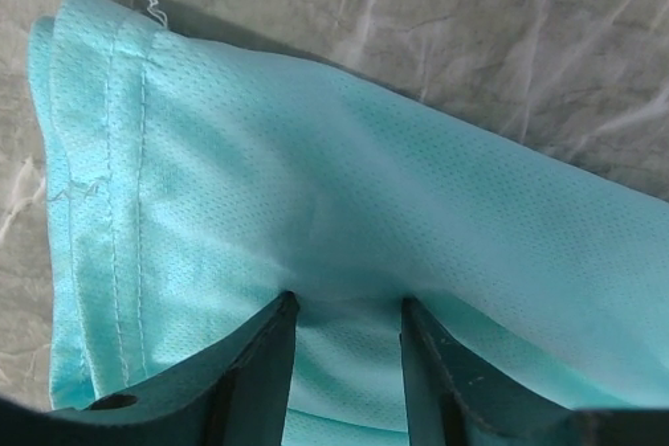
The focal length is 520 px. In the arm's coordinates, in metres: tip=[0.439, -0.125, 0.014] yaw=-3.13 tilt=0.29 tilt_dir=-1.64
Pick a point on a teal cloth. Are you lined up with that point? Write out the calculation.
Teal cloth: at (224, 176)
Going straight down, the gripper lands at: (347, 308)
Gap right in the picture ≈ -0.029 m
Gap up in the picture ≈ 0.042 m
Picture right, in the arm's axes = (cos(yaw), sin(yaw)) = (cos(-3.13), sin(-3.13)) = (-1.000, -0.012)
Picture up, in the arm's axes = (-sin(yaw), cos(yaw)) = (0.012, -1.000)
Move = gap right · picture right + gap up · picture up = -0.029 · (-1.000, -0.012) + 0.042 · (0.012, -1.000) = (0.030, -0.042) m
Target = tip + move = (0.439, -0.125) + (0.030, -0.042) = (0.469, -0.167) m
Distance to move = √(0.030² + (-0.042)²) = 0.052 m
Lined up (within 0.02 m)? 0.052 ≥ 0.02, so no
